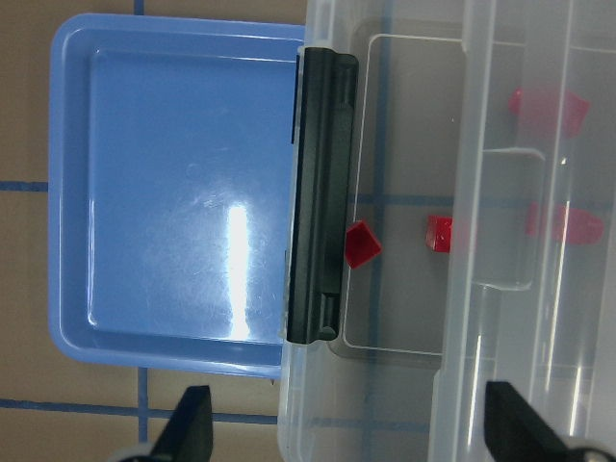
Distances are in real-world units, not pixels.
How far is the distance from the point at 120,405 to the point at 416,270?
34.2 cm

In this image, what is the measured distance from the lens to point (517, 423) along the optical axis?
121 millimetres

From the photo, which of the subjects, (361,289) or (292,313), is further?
(361,289)

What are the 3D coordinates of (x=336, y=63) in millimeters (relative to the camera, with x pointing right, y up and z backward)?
(15, 99, -260)

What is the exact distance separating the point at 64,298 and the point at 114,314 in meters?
0.050

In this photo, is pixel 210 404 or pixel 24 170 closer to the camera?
pixel 210 404

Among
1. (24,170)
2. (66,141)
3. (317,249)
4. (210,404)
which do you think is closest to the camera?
(210,404)

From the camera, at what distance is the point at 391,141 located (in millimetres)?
430

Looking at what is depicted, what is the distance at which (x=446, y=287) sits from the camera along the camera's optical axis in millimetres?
444

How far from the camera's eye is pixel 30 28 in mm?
434

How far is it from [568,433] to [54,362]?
535 mm

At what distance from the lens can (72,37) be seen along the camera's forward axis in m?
0.407

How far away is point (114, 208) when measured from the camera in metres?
0.449

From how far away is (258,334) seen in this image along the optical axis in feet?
1.502

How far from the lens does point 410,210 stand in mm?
436

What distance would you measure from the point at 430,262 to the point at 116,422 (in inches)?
14.63

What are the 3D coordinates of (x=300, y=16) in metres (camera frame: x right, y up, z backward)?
(-0.009, 0.204, -0.421)

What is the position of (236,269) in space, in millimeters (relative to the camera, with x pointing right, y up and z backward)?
(-75, -37, -451)

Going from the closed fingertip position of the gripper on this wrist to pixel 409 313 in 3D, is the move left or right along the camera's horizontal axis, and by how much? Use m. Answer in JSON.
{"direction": "right", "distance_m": 0.087}

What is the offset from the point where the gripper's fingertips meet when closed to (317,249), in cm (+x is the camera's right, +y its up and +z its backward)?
(-0.8, 4.7, -11.2)

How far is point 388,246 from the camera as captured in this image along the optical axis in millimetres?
441

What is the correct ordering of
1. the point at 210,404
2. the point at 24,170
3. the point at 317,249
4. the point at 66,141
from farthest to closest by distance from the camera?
the point at 24,170 > the point at 66,141 > the point at 317,249 > the point at 210,404

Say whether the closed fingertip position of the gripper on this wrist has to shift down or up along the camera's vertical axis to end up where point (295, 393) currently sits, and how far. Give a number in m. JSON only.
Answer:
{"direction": "down", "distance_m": 0.046}

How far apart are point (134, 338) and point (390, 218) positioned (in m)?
0.288

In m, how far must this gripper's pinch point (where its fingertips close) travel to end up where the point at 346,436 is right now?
0.342

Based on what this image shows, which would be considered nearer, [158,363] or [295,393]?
[295,393]

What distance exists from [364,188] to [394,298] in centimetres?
11.4
